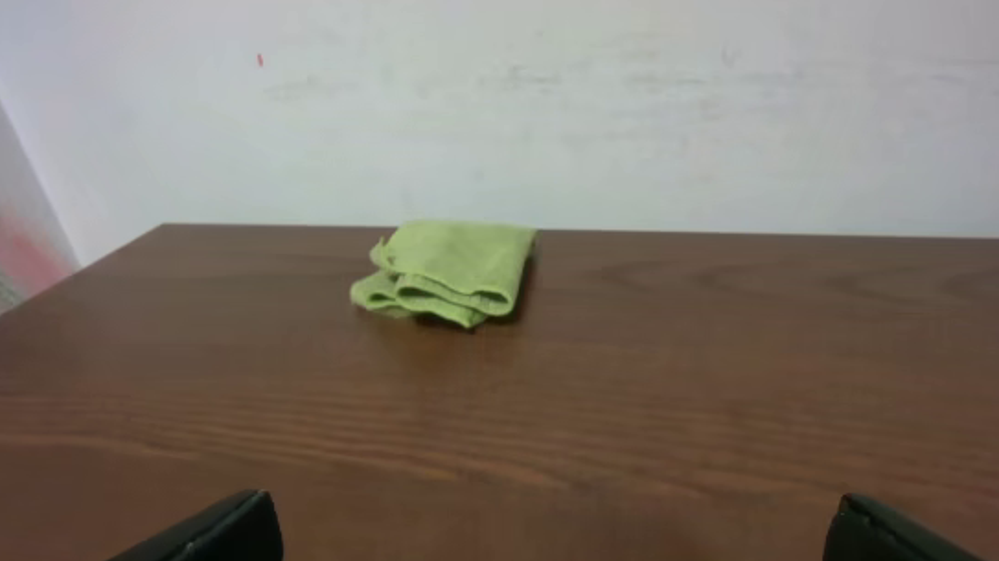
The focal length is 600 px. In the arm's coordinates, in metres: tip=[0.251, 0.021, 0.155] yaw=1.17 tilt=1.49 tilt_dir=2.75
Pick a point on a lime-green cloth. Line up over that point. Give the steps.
Lime-green cloth: at (451, 263)
Where the gripper would land: below the image
Offset right in the image ≈ -0.084 m
Offset up in the image ≈ 0.370 m
Image right, in the arm's axes = (cos(yaw), sin(yaw)) = (cos(1.17), sin(1.17)) = (0.390, 0.921)
Image up, in the arm's axes = (-sin(yaw), cos(yaw)) = (-0.921, 0.390)
Move = offset right · image right + offset up · image up = -0.084 · (0.390, 0.921) + 0.370 · (-0.921, 0.390) = (-0.374, 0.067) m
Goal = tip + move = (0.251, 0.021) + (-0.374, 0.067) = (-0.123, 0.088) m
Distance to move = √((-0.374)² + 0.067²) = 0.380 m
Lined up before moving (within 0.02 m)? 0.380 ≥ 0.02, so no
